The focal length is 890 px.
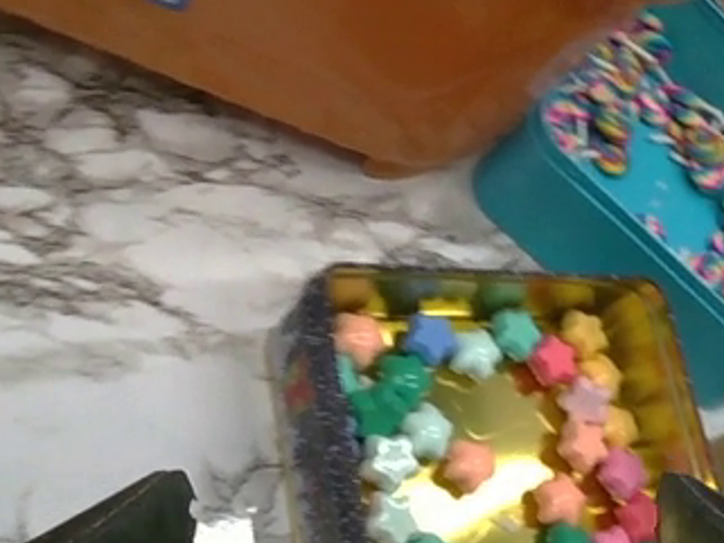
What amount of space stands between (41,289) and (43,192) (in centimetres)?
4.0

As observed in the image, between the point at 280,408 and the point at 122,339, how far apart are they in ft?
0.207

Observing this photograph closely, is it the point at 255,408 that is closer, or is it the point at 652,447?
the point at 255,408

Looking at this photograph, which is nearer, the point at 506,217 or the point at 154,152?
the point at 154,152

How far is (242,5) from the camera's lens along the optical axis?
32.1 centimetres

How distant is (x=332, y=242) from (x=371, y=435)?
0.094m

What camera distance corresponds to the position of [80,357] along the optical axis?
32.5 cm

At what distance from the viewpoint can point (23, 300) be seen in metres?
0.327

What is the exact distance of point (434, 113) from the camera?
1.183ft

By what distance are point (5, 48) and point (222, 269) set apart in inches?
4.64

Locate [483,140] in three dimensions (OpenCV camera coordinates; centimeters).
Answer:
(5.5, -5.7, 39.8)

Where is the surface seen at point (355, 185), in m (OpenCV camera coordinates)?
(-0.002, -0.038, 0.411)

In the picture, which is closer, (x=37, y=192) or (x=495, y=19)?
(x=495, y=19)

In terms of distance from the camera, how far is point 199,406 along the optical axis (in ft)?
1.097

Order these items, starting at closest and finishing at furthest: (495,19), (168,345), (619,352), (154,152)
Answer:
(495,19) < (168,345) < (154,152) < (619,352)

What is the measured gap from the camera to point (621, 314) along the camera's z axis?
399 millimetres

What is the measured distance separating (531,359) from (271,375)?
0.118m

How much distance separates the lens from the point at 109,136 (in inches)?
14.59

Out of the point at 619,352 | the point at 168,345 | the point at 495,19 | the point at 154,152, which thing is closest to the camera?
the point at 495,19

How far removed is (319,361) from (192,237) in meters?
0.089

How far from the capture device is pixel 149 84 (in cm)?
39.0

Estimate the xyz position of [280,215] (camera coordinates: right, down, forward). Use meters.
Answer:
(-0.034, -0.023, 0.387)

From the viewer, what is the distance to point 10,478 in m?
0.298
